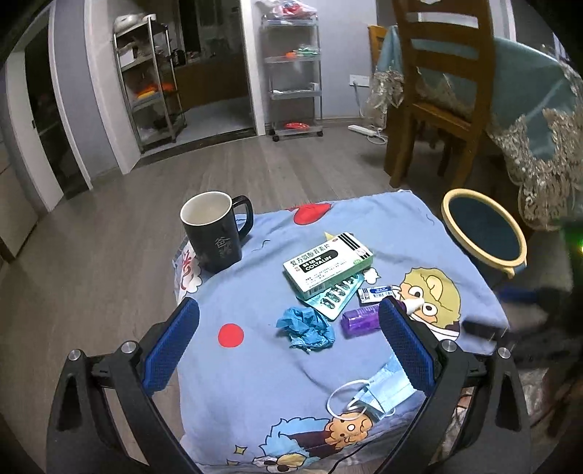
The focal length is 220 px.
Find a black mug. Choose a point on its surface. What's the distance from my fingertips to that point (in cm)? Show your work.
Where the fingertips would meet: at (288, 296), depth ≈ 13.1 cm
Black mug: at (215, 233), depth ≈ 30.2 cm
Forward = object depth - fingertip depth = 30.2 - 13.1 = 17.1 cm
Right of the fingertips ≈ -10.3 cm
Down from the fingertips ≈ -4.1 cm
Distance = √(forward² + right² + down²) = √(17.1² + (-10.3)² + (-4.1)²) = 20.4 cm
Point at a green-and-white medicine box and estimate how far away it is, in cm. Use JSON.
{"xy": [328, 263], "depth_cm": 33.4}
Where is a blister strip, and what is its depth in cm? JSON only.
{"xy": [337, 297], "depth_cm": 31.1}
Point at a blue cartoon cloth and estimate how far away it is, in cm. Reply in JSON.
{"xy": [255, 365], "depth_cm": 25.1}
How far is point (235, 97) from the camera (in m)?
2.75
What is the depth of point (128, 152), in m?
1.40
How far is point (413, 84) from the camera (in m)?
0.61
